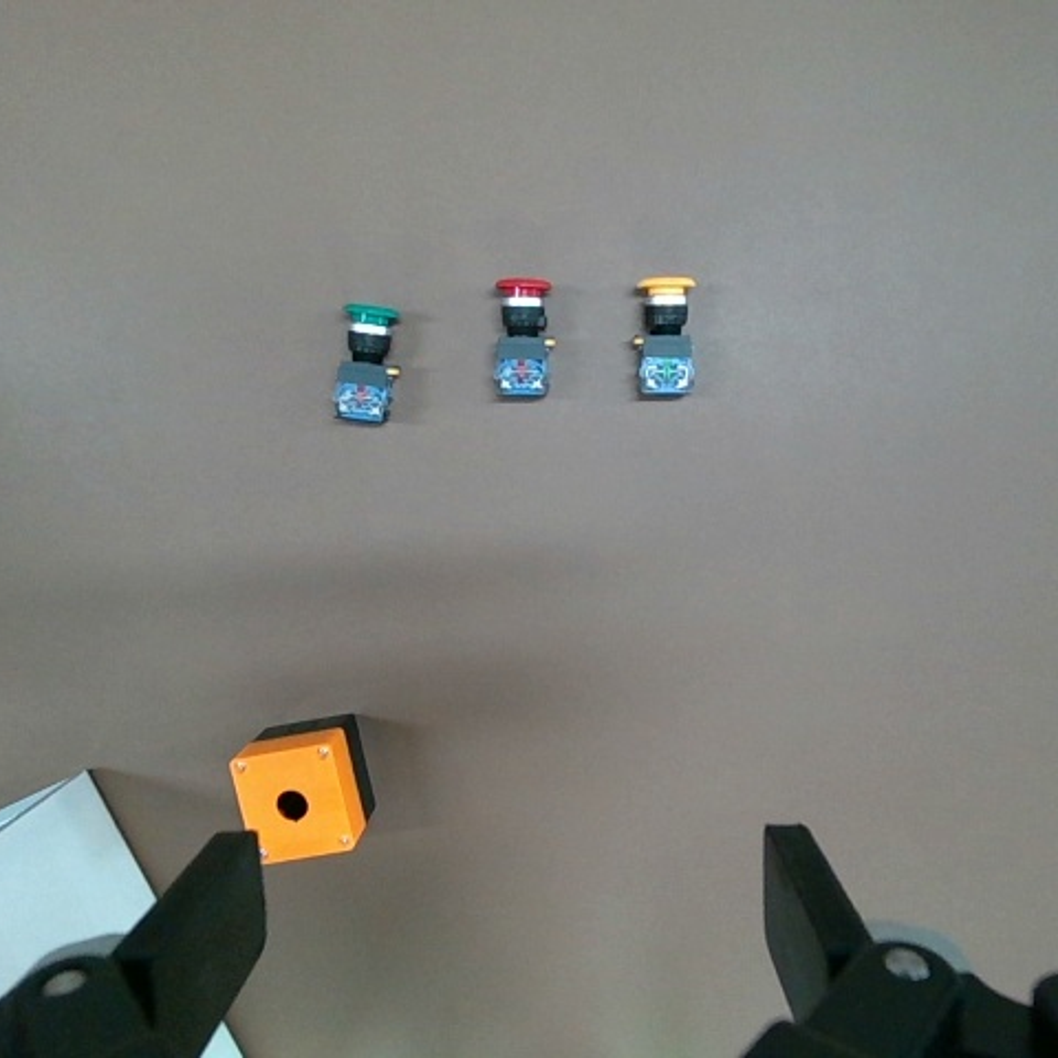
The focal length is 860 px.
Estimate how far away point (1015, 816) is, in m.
0.640
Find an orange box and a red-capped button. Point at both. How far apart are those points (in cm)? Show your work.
Orange box: pixel (303, 783), depth ≈ 58.2 cm
Red-capped button: pixel (516, 285), depth ≈ 56.9 cm
Gap in the image plane ≈ 36.7 cm
Depth gap = 58.2 − 56.9 = 1.3 cm
Distance = √(gap in the image plane² + depth gap²) = √(36.7² + 1.3²) = 36.7 cm
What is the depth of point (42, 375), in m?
0.608
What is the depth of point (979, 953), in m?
0.657
